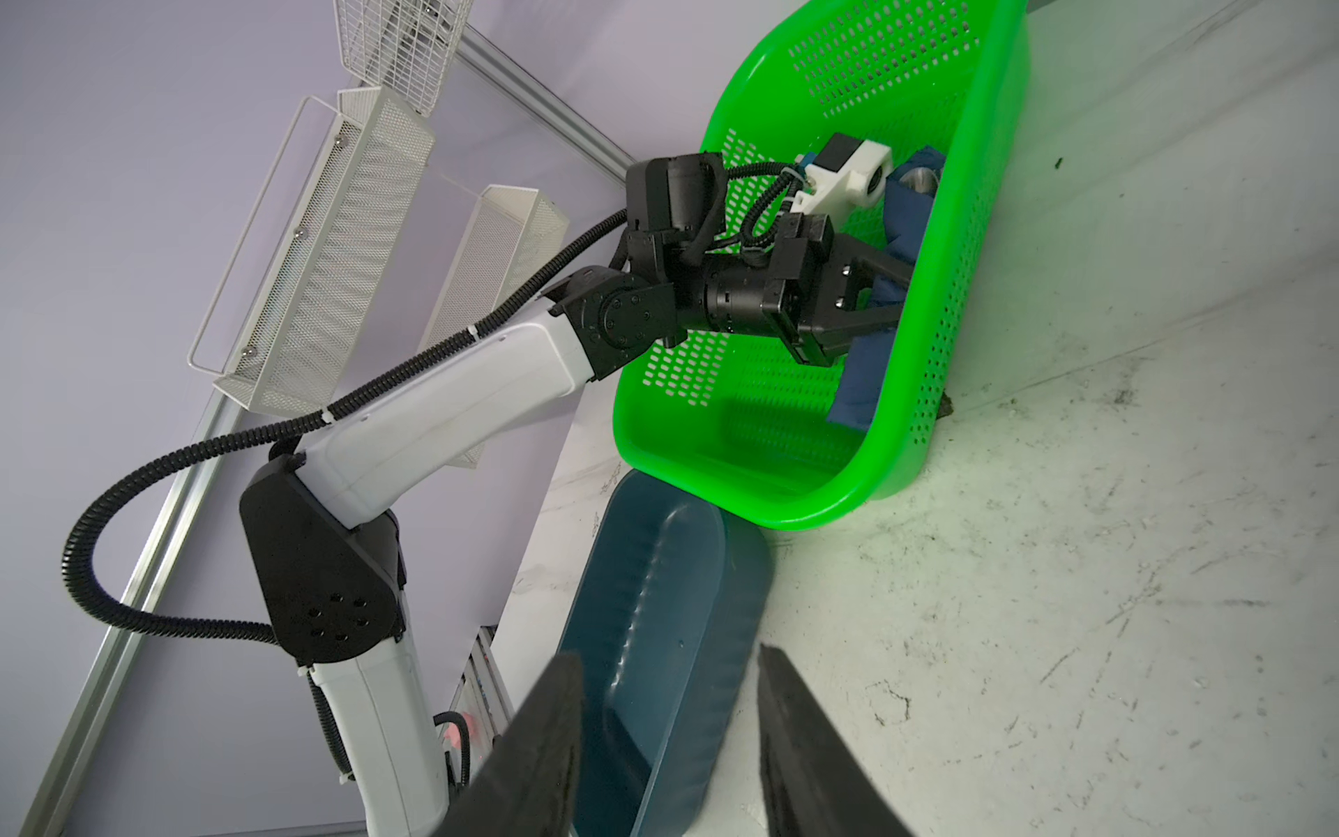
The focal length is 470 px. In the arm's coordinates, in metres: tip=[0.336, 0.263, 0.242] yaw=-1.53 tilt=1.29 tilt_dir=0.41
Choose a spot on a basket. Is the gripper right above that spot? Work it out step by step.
Basket: at (899, 74)
Spot straight below the gripper: (1044, 727)
Offset right in the image ≈ 0.090 m, after correcting for the viewing angle (in raw pixels, the point is left of the landing spot)
Offset up in the image ≈ 0.401 m
Image right, in the arm's axes = (cos(yaw), sin(yaw)) = (cos(-1.53), sin(-1.53)) = (0.041, -0.999)
Image up, in the arm's axes = (-sin(yaw), cos(yaw)) = (0.999, 0.041)
Move = offset right × image right + offset up × image up = 0.090 × (0.041, -0.999) + 0.401 × (0.999, 0.041) = (0.404, -0.073) m
Goal = tip + move = (0.336, 0.263) + (0.404, -0.073) = (0.740, 0.190) m
Distance to move = √(0.404² + (-0.073)²) = 0.411 m
Lined up (within 0.02 m)? 0.411 ≥ 0.02, so no
